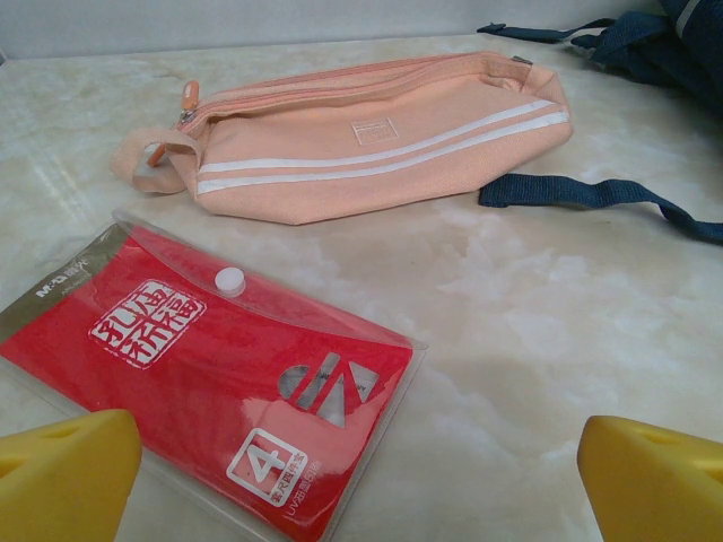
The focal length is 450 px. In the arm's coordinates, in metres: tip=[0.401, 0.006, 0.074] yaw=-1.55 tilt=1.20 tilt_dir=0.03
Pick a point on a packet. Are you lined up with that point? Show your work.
Packet: pixel (215, 361)
Where the gripper would land if lowered vertically: (357, 516)
Offset right in the picture ≈ -0.055 m
Offset up in the picture ≈ 0.050 m
Picture right, in the arm's axes = (cos(yaw), sin(yaw)) = (cos(-1.55), sin(-1.55)) = (0.021, -1.000)
Picture up, in the arm's axes = (-sin(yaw), cos(yaw)) = (1.000, 0.021)
Move = offset right × picture right + offset up × picture up = -0.055 × (0.021, -1.000) + 0.050 × (1.000, 0.021) = (0.049, 0.056) m
Target = tip + move = (0.401, 0.006) + (0.049, 0.056) = (0.450, 0.062) m
Distance to move = √(0.049² + 0.056²) = 0.074 m
Lined up (within 0.02 m)? 0.074 ≥ 0.02, so no
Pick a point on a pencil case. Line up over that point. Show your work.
Pencil case: pixel (373, 141)
Where the gripper would land if lowered vertically: (357, 516)
Offset right in the picture ≈ 0.008 m
Offset up in the picture ≈ 0.183 m
Picture right, in the arm's axes = (cos(yaw), sin(yaw)) = (cos(-1.55), sin(-1.55)) = (0.021, -1.000)
Picture up, in the arm's axes = (-sin(yaw), cos(yaw)) = (1.000, 0.021)
Move = offset right × picture right + offset up × picture up = 0.008 × (0.021, -1.000) + 0.183 × (1.000, 0.021) = (0.183, -0.004) m
Target = tip + move = (0.401, 0.006) + (0.183, -0.004) = (0.584, 0.002) m
Distance to move = √(0.183² + (-0.004)²) = 0.183 m
Already lined up (within 0.02 m)? 0.183 ≥ 0.02, so no
